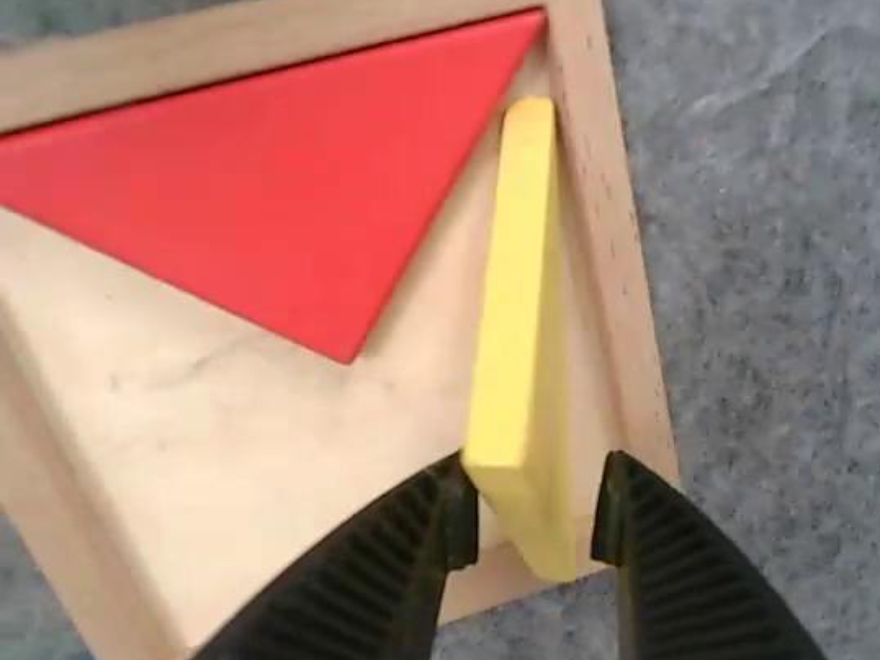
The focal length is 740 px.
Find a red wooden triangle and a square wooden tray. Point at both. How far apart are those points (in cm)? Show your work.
Red wooden triangle: pixel (280, 179), depth ~ 13.0 cm
Square wooden tray: pixel (604, 210), depth ~ 14.7 cm
Offset across the image ~ 5.8 cm
Depth offset = 14.7 - 13.0 = 1.7 cm
Straight-line distance = sqrt(offset across the image**2 + depth offset**2) = sqrt(5.8**2 + 1.7**2) = 6.0 cm
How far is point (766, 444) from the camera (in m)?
0.18
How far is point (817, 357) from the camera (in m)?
0.18
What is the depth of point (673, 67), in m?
0.15
